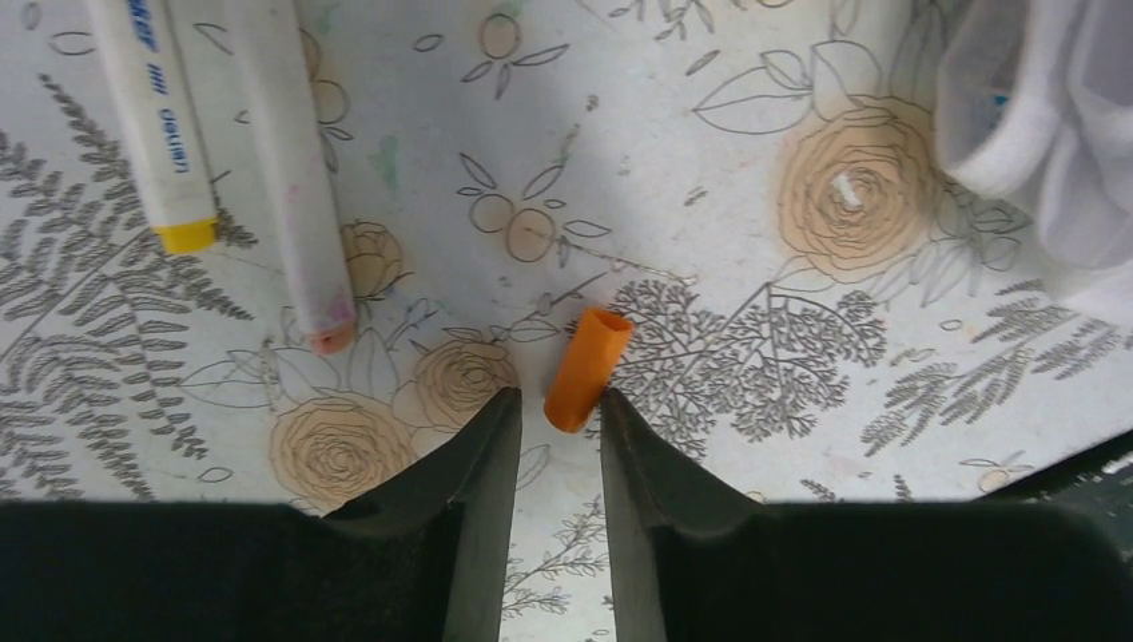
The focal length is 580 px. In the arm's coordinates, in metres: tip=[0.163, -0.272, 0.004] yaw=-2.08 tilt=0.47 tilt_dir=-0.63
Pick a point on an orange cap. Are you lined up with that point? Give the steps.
Orange cap: pixel (600, 341)
Going straight down, the gripper lands at: (558, 401)
Gap right in the picture ~ 0.010 m
Gap up in the picture ~ 0.019 m
Picture right, in the arm's axes = (cos(yaw), sin(yaw)) = (cos(-2.08), sin(-2.08)) = (-0.487, -0.873)
Picture up, in the arm's axes = (-sin(yaw), cos(yaw)) = (0.873, -0.487)
Move = gap right * picture right + gap up * picture up = 0.010 * (-0.487, -0.873) + 0.019 * (0.873, -0.487) = (0.012, -0.018) m
Goal = tip + move = (0.163, -0.272) + (0.012, -0.018) = (0.175, -0.290) m
Distance to move = sqrt(0.012**2 + (-0.018)**2) = 0.022 m
Lined up (within 0.02 m)? 0.022 >= 0.02, so no
